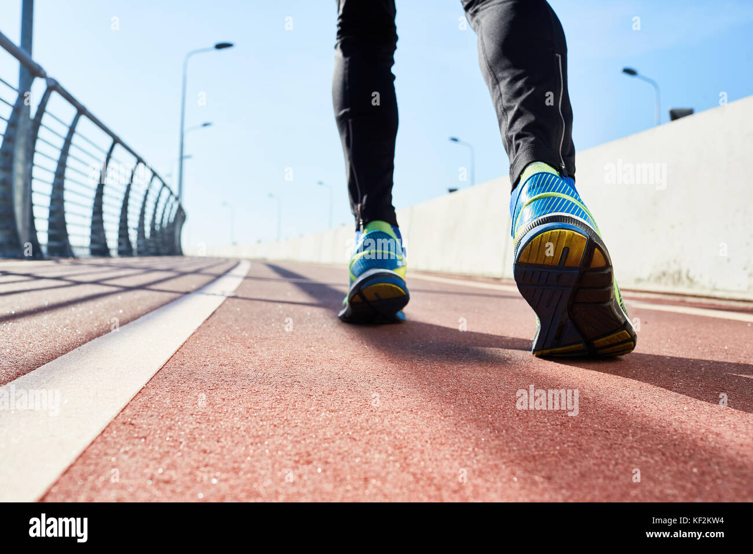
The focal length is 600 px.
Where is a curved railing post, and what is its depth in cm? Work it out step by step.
Pixel: (29, 177)
Endpoints: (32, 256), (48, 81)
Apparent size = √((48 − 32)² + (256 − 81)²) = 176 px
True size ≈ 115.0 cm
Distance = focal length × true size ÷ apparent size = 600 × 115.0 ÷ 176 = 392.0 cm
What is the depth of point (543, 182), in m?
1.43
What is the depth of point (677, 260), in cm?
296.6
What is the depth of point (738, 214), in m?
2.66
